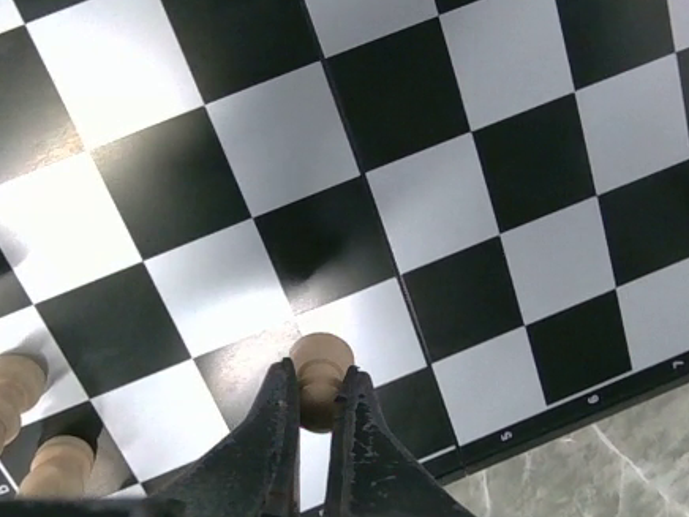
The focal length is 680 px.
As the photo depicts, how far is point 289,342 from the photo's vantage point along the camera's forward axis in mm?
199

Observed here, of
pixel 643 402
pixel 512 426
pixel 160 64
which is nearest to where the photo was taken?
pixel 160 64

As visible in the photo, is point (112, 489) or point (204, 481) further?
point (112, 489)

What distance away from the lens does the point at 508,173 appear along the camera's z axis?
0.641 feet

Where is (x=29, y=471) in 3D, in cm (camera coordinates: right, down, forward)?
(-8.6, 5.8, 18.3)

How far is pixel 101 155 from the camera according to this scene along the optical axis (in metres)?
0.176

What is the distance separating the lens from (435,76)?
0.605 ft

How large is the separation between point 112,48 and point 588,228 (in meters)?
0.141

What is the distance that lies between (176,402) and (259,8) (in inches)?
4.35

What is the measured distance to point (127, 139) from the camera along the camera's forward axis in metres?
0.176

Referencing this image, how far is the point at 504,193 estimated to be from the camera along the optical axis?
0.197 metres

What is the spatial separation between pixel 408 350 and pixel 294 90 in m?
0.082

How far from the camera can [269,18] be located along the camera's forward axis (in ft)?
0.570

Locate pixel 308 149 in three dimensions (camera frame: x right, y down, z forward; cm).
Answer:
(-0.9, -2.9, 18.4)

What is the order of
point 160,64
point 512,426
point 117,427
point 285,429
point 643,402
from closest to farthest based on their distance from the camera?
point 285,429, point 160,64, point 117,427, point 512,426, point 643,402

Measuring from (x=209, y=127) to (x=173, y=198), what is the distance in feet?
0.069

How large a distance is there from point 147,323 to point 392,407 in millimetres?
78

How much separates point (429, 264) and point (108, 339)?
93mm

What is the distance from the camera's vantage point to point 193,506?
7.2 cm

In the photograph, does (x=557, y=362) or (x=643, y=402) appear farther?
(x=643, y=402)

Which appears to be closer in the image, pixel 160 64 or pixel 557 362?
pixel 160 64

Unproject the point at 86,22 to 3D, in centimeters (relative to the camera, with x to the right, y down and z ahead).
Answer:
(-6.1, -5.6, 16.7)

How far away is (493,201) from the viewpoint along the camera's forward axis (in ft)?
0.647
